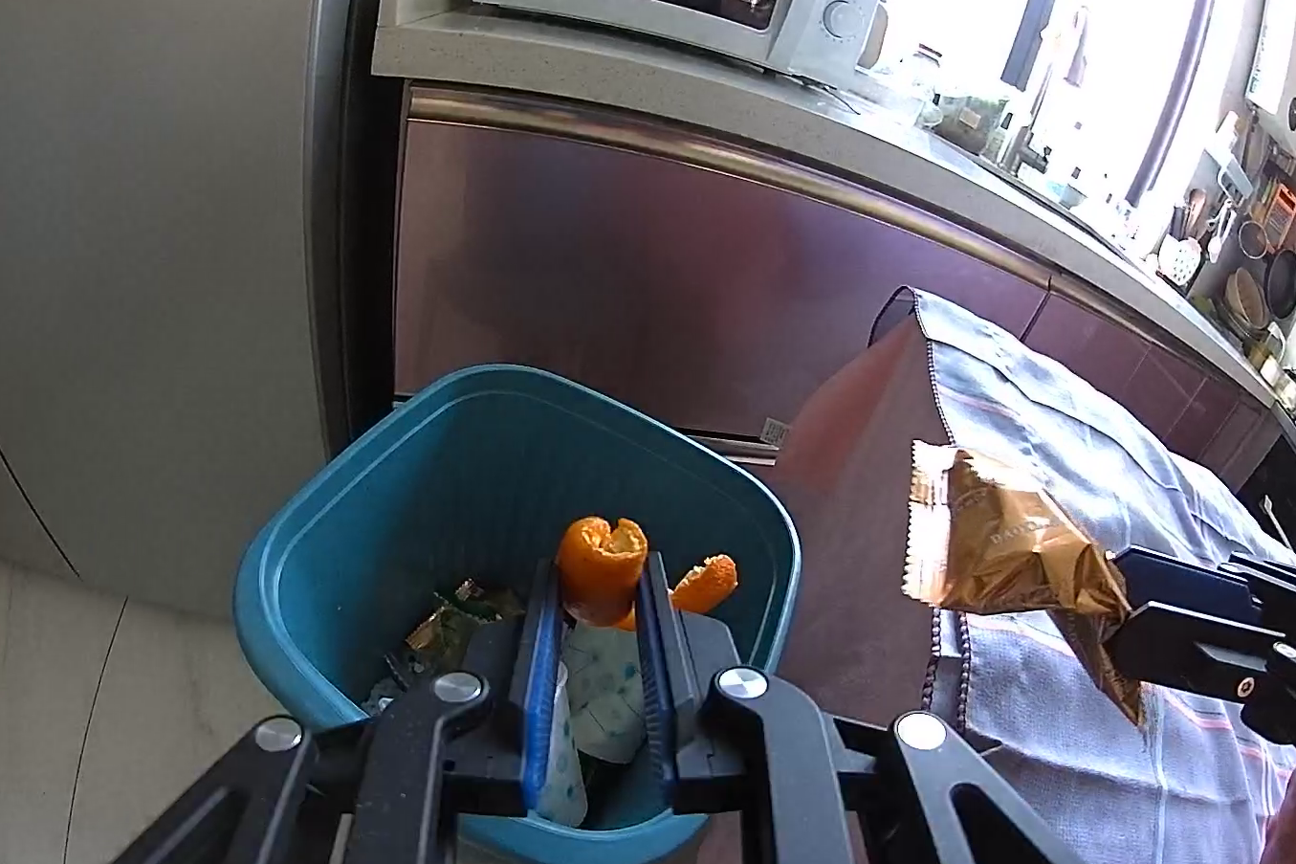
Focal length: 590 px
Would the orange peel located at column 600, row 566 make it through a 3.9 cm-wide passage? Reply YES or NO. YES
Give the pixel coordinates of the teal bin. column 398, row 493
